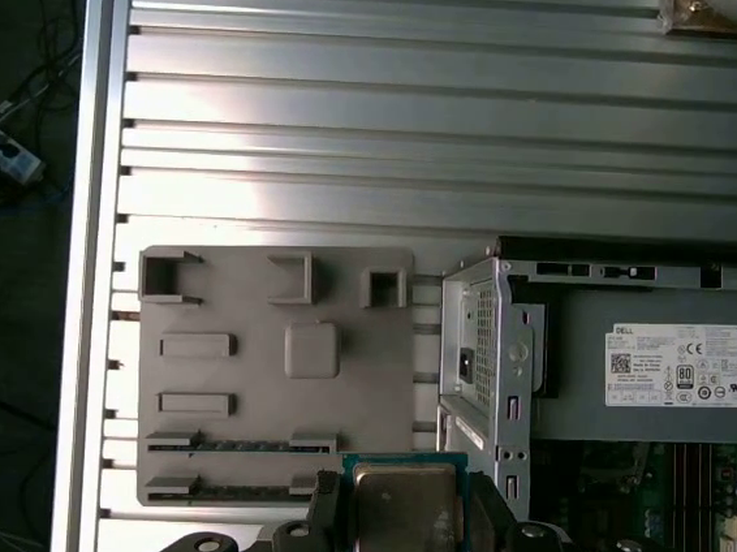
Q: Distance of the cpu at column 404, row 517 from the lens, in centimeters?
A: 14.6 centimeters.
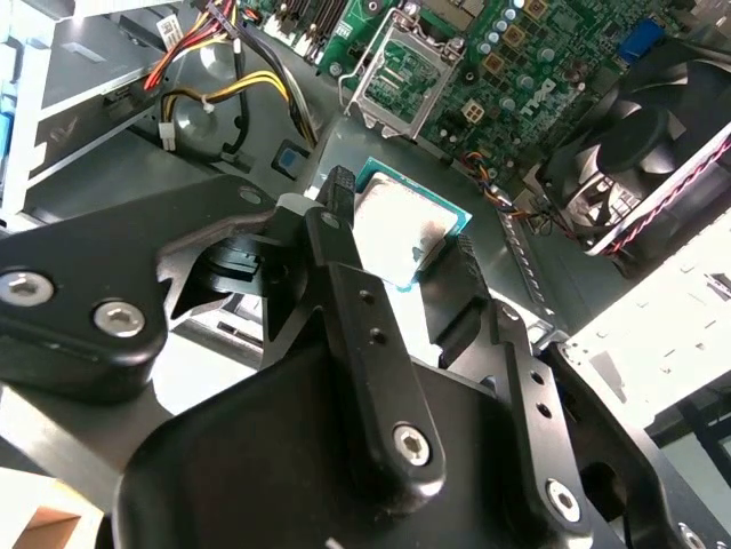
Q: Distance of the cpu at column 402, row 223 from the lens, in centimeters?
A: 15.2 centimeters.
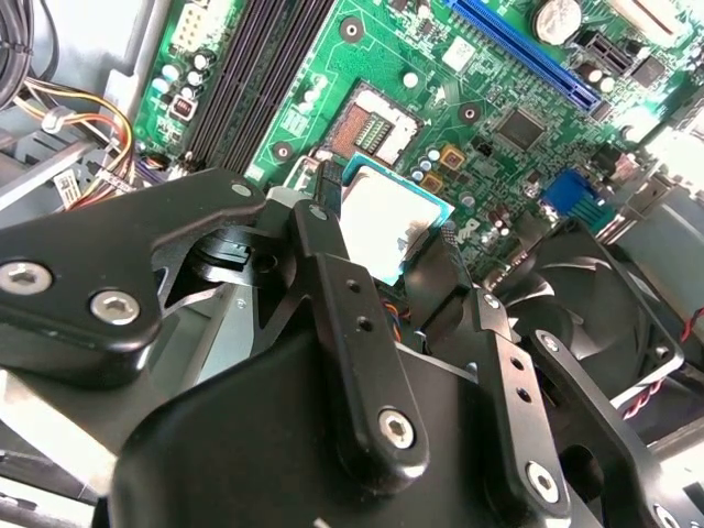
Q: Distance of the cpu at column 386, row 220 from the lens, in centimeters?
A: 14.5 centimeters.
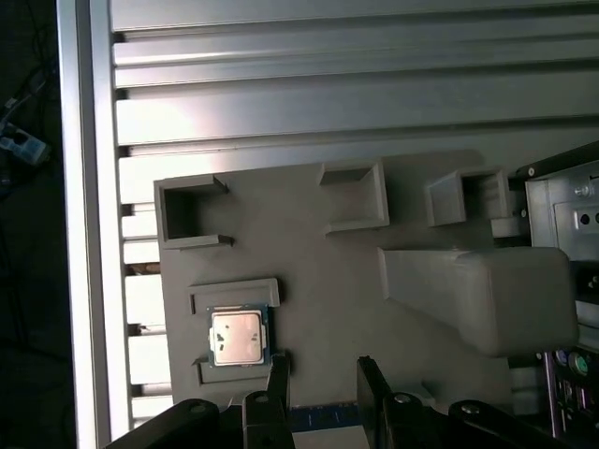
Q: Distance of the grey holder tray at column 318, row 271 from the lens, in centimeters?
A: 23.9 centimeters.
